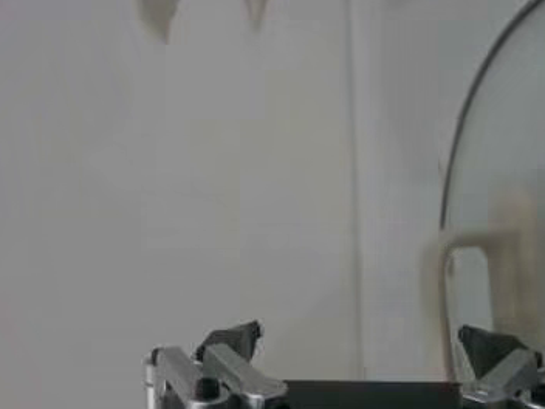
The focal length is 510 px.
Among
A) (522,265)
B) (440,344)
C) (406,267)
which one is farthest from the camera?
(406,267)

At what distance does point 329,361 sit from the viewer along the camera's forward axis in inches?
24.81

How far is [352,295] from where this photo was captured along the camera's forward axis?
624mm

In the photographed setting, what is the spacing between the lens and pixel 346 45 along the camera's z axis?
0.599 m

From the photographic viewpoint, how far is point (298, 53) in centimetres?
60.1

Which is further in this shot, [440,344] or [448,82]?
[440,344]

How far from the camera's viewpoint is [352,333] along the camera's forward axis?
0.627m

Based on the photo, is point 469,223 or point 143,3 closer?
point 143,3

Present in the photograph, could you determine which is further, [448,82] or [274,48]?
[274,48]

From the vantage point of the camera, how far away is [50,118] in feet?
1.997

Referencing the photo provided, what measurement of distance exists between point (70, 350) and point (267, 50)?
420 millimetres

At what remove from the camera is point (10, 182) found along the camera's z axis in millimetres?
614

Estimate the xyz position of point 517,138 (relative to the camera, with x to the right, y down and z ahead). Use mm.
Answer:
(143, -39, 283)

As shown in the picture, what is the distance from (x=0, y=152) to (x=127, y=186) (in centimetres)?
14.1

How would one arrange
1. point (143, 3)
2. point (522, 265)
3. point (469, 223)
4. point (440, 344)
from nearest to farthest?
point (143, 3) < point (522, 265) < point (469, 223) < point (440, 344)

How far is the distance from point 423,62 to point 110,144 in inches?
14.63

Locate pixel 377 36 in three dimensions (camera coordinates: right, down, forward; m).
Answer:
(0.105, -0.168, 0.504)

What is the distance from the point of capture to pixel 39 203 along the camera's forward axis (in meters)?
0.616

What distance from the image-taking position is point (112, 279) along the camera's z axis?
62.2cm

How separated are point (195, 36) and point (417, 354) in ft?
1.382

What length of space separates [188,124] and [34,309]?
0.277 meters

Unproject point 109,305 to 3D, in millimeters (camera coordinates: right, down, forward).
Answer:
(-188, 119, 625)

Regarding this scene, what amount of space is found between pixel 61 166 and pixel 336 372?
40.6 centimetres
